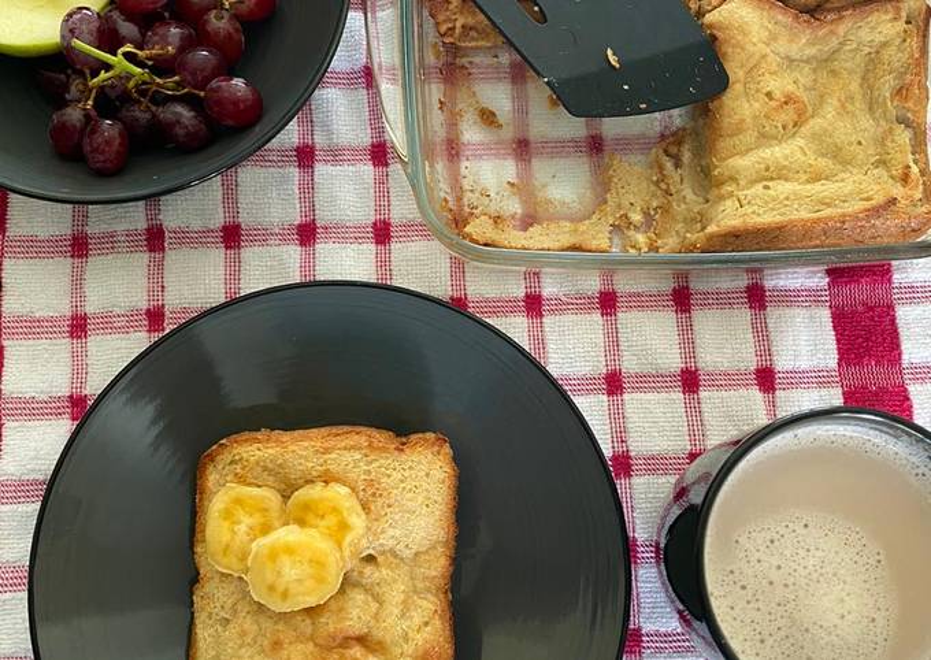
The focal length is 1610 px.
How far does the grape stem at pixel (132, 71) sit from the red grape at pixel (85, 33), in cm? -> Around 2 centimetres, point to point.
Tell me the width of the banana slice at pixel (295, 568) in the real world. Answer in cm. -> Around 3 centimetres across.
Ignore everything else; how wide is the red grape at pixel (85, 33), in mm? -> That'd be about 17 millimetres.
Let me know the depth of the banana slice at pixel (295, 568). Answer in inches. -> It's roughly 22 inches from the lens.
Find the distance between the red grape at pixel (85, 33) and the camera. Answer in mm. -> It's 600 millimetres away.
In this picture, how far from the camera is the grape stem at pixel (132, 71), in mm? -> Somewhere near 600 millimetres.
